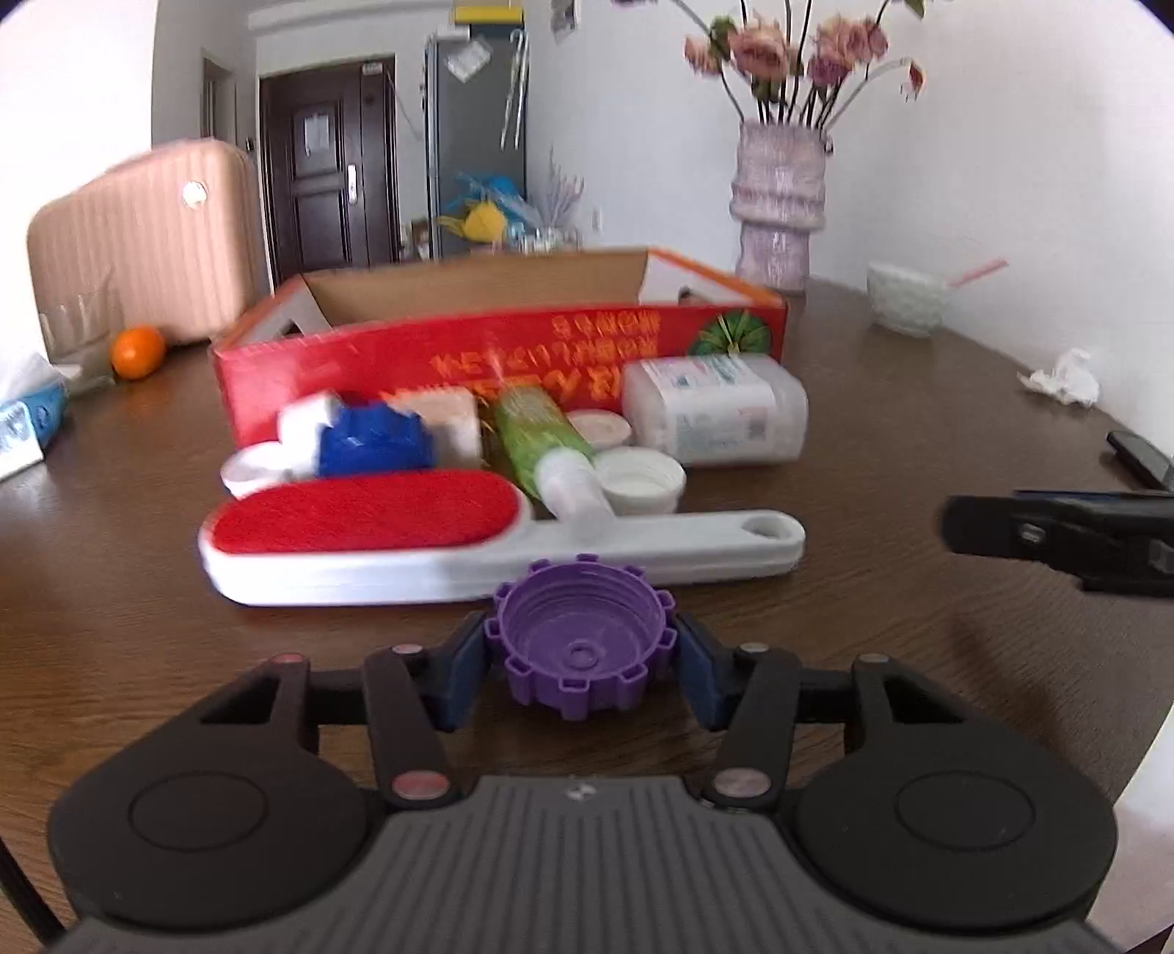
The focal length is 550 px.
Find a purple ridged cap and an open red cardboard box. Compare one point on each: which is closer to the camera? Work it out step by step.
Purple ridged cap: pixel (579, 646), depth: about 14.4 cm
Open red cardboard box: pixel (499, 352), depth: about 27.1 cm
Compare the depths: 14.4 < 27.1
Closer to the camera: purple ridged cap
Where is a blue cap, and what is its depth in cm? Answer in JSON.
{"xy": [374, 439], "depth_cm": 20.5}
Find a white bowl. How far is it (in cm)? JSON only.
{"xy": [906, 296], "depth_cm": 52.0}
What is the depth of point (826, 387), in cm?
37.0
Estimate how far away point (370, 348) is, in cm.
25.1
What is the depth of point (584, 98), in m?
1.74
